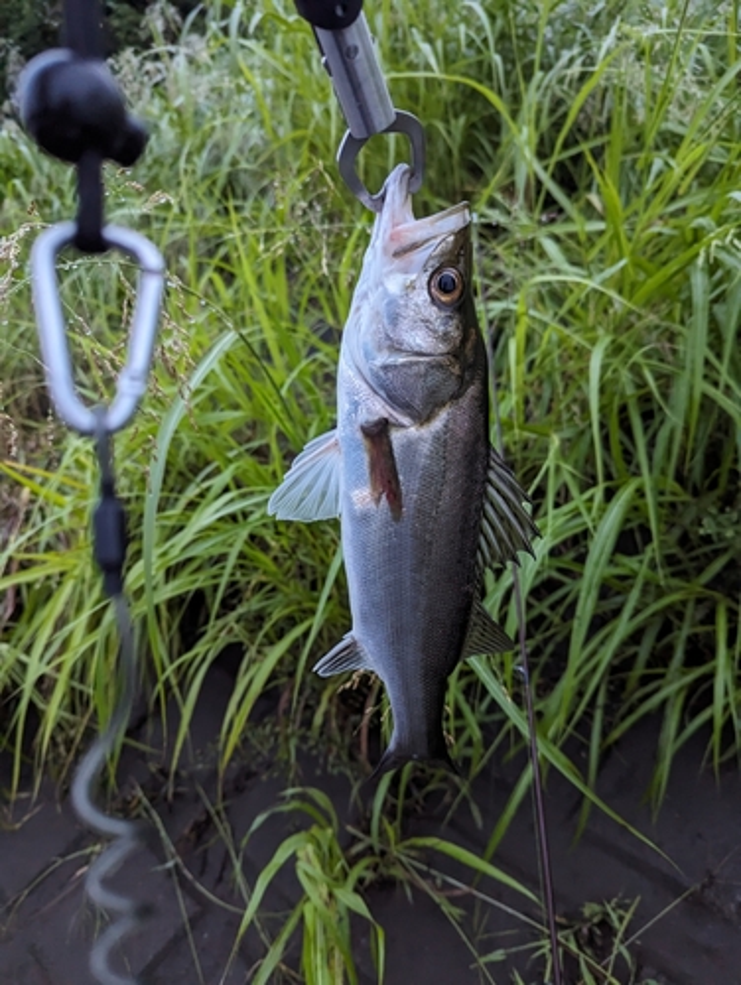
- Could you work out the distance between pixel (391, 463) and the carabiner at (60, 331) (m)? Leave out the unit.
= 0.186
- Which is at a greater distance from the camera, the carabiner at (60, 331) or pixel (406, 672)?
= pixel (406, 672)
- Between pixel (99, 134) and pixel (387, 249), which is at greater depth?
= pixel (387, 249)
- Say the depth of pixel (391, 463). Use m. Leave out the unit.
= 0.525
